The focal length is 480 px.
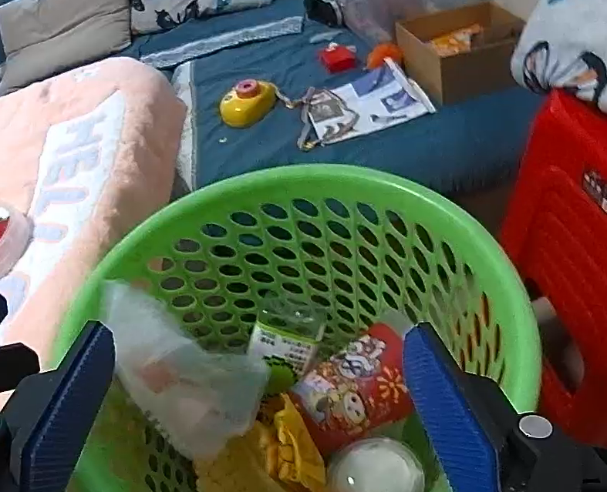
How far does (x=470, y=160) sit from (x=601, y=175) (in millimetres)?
418

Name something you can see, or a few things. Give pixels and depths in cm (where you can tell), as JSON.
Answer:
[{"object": "blue sofa", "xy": [254, 71]}, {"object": "green perforated basket", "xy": [502, 269], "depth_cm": 25.0}, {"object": "crumpled white plastic bag", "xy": [177, 371]}, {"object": "cardboard box", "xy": [463, 48]}]

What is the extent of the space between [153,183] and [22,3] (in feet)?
5.776

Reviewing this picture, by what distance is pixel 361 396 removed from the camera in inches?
12.51

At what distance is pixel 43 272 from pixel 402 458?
282 millimetres

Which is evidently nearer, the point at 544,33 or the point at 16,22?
the point at 544,33

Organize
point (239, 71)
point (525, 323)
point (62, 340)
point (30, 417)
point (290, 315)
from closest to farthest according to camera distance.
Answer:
point (30, 417) → point (525, 323) → point (62, 340) → point (290, 315) → point (239, 71)

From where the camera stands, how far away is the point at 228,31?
140.3 centimetres

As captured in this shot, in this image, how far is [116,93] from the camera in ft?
1.623

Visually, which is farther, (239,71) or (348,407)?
(239,71)

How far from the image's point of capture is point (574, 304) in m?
0.458

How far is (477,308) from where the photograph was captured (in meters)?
0.276

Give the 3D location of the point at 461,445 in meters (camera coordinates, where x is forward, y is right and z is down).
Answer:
(0.088, 0.033, 0.041)

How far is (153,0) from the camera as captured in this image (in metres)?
1.564

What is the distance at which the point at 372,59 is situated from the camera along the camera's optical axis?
3.224ft

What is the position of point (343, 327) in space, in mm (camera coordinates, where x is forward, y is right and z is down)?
(420, 36, 73)

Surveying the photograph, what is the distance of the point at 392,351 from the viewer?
0.327 meters

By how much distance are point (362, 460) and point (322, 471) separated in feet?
0.097
